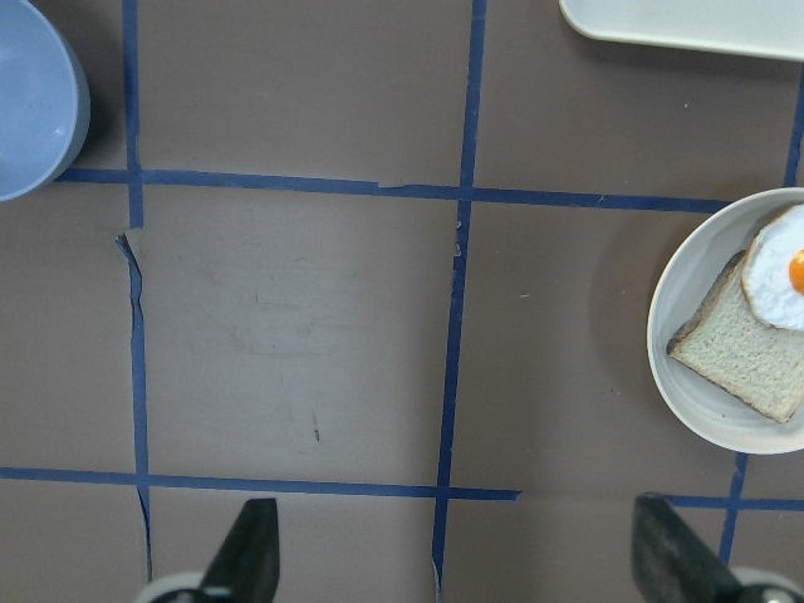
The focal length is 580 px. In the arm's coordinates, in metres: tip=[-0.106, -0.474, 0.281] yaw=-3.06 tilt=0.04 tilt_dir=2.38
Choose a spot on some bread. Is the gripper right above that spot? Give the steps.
Bread: at (751, 358)
Going straight down, the gripper lands at: (414, 326)
Error right in the picture ≈ 0.252 m
Error up in the picture ≈ -0.029 m
Picture right, in the arm's axes = (cos(yaw), sin(yaw)) = (cos(-3.06), sin(-3.06)) = (-0.997, -0.082)
Picture up, in the arm's axes = (-sin(yaw), cos(yaw)) = (0.082, -0.997)
Move = error right * picture right + error up * picture up = 0.252 * (-0.997, -0.082) + (-0.029) * (0.082, -0.997) = (-0.254, 0.008) m
New position = tip + move = (-0.106, -0.474) + (-0.254, 0.008) = (-0.360, -0.466) m
Length of the move = sqrt((-0.254)^2 + 0.008^2) = 0.254 m
Lined up (within 0.02 m)? 0.254 >= 0.02, so no
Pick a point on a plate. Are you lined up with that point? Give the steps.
Plate: at (712, 413)
Going straight down, the gripper lands at: (414, 326)
Error right in the picture ≈ 0.232 m
Error up in the picture ≈ -0.076 m
Picture right, in the arm's axes = (cos(yaw), sin(yaw)) = (cos(-3.06), sin(-3.06)) = (-0.997, -0.082)
Picture up, in the arm's axes = (-sin(yaw), cos(yaw)) = (0.082, -0.997)
Move = error right * picture right + error up * picture up = 0.232 * (-0.997, -0.082) + (-0.076) * (0.082, -0.997) = (-0.238, 0.057) m
New position = tip + move = (-0.106, -0.474) + (-0.238, 0.057) = (-0.344, -0.417) m
Length of the move = sqrt((-0.238)^2 + 0.057^2) = 0.245 m
Lined up (within 0.02 m)? 0.245 >= 0.02, so no
